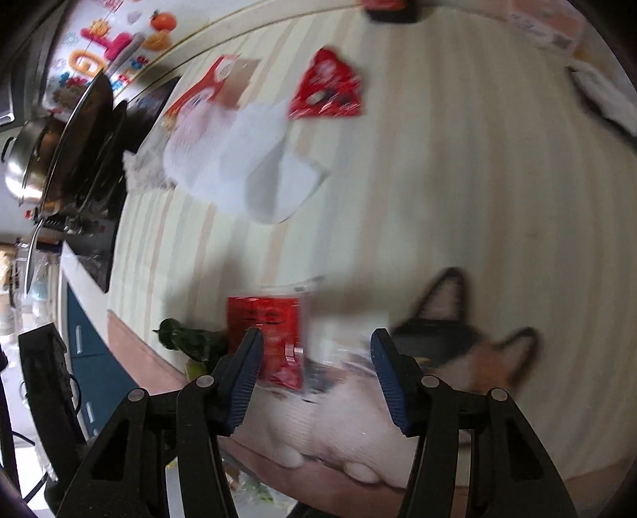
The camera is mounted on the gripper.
Looking at the surface at <269, 173> and the surface at <335, 378>, the one further back is the surface at <269, 173>.
Comparing the surface at <423, 318> and the surface at <302, 348>, the smaller distance from the camera belongs to the surface at <423, 318>.
Between the surface at <253, 82> and the surface at <423, 318>, the distance is 28.5 cm.
From where the picture was taken, the surface at <457, 126> is about 13.7 cm away.
